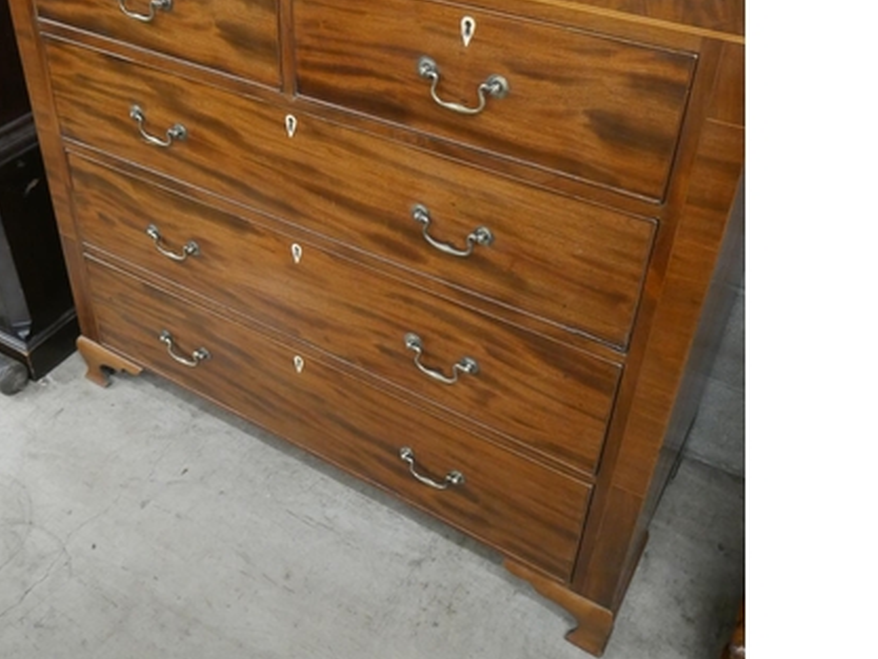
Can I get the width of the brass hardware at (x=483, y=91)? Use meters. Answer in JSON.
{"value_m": 0.11}
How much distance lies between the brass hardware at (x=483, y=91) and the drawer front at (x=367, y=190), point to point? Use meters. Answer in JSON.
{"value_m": 0.27}
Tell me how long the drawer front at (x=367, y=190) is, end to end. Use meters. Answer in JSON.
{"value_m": 0.87}
